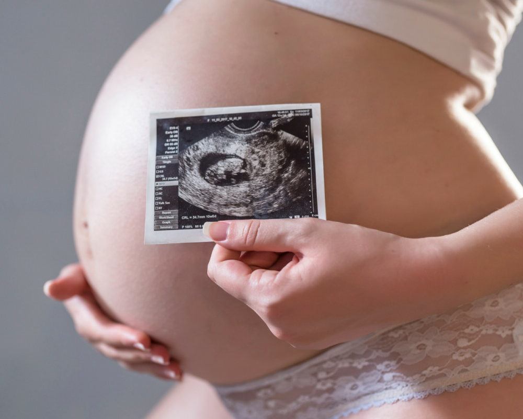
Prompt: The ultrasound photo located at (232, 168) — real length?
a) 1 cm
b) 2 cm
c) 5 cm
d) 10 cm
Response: d)

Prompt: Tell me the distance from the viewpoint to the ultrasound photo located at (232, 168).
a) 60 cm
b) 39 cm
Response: b)

